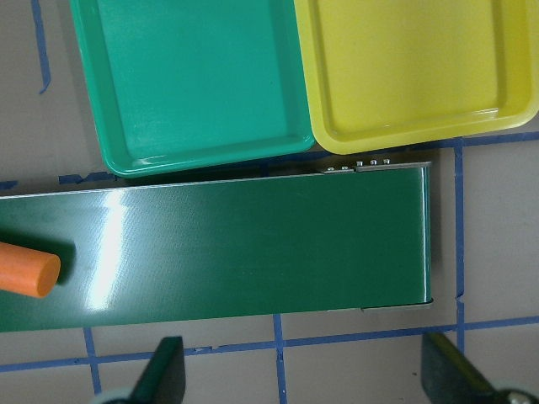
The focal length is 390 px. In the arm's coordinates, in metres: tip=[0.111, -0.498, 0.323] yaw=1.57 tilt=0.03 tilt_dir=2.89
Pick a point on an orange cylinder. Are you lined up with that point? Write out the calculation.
Orange cylinder: pixel (29, 271)
Where the gripper would land: (281, 236)
Offset right in the picture ≈ -0.258 m
Offset up in the picture ≈ -0.026 m
Picture right, in the arm's axes = (cos(yaw), sin(yaw)) = (cos(1.57), sin(1.57)) = (0.001, 1.000)
Picture up, in the arm's axes = (-sin(yaw), cos(yaw)) = (-1.000, 0.001)
Move = offset right * picture right + offset up * picture up = -0.258 * (0.001, 1.000) + (-0.026) * (-1.000, 0.001) = (0.026, -0.258) m
Goal = tip + move = (0.111, -0.498) + (0.026, -0.258) = (0.137, -0.756) m
Distance to move = sqrt(0.026^2 + (-0.258)^2) = 0.259 m
Lined up (within 0.02 m)? 0.259 >= 0.02, so no
